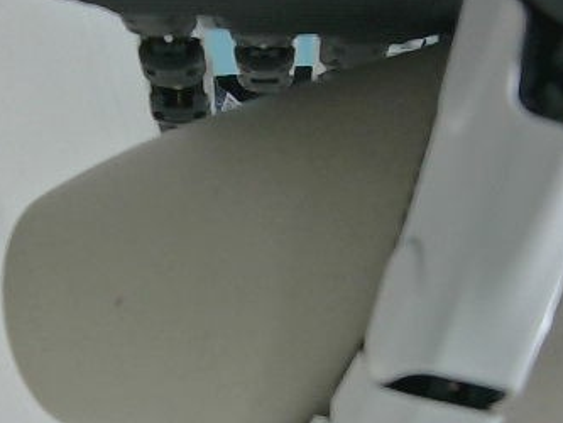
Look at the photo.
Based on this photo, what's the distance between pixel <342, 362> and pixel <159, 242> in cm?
3 cm
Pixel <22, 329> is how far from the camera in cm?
13 cm
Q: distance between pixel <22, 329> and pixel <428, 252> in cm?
8 cm
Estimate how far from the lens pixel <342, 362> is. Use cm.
11 cm
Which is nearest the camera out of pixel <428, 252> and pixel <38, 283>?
Pixel <428, 252>
